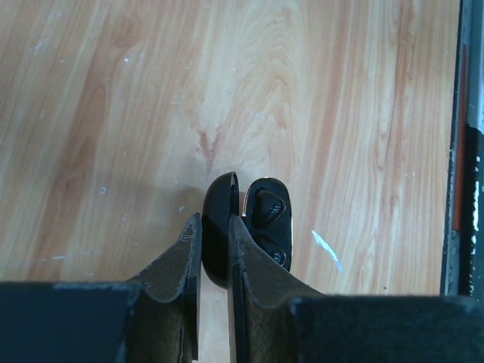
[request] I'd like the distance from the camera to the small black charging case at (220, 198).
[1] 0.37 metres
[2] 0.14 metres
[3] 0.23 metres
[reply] 2
